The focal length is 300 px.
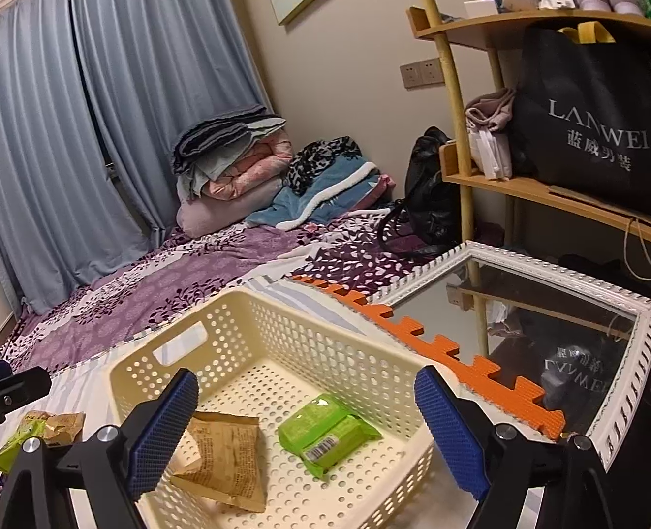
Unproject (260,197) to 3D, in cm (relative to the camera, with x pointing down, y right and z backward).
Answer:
(-32.0, -30.3, -137.9)

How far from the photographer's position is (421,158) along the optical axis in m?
0.756

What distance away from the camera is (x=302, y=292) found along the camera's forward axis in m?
0.543

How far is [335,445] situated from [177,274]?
3.284 feet

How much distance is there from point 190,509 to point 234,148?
1.337 meters

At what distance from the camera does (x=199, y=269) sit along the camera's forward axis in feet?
3.415

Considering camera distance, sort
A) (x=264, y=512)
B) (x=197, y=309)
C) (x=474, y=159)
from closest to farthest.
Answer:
(x=264, y=512) < (x=197, y=309) < (x=474, y=159)

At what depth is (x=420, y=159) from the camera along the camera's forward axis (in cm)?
76.2

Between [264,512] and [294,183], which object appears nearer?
[264,512]

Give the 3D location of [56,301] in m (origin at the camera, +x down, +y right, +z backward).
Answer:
(0.165, -1.425, -1.127)

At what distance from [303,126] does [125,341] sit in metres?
1.343

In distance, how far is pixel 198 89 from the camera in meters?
1.444

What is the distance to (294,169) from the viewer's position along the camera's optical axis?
4.108 feet

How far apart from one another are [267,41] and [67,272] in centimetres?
173.7

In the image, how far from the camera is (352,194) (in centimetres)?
117.0

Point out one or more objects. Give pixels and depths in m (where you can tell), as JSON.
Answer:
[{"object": "white-framed mirror", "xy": [554, 317]}, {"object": "cream perforated basket", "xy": [332, 352], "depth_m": 0.246}, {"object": "green snack packet", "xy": [327, 430], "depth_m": 0.228}, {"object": "black bag", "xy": [593, 125]}, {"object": "brown snack packet", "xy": [224, 460], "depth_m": 0.197}]

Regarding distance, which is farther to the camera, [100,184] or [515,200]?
[100,184]

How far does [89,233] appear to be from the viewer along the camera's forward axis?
4.083 ft
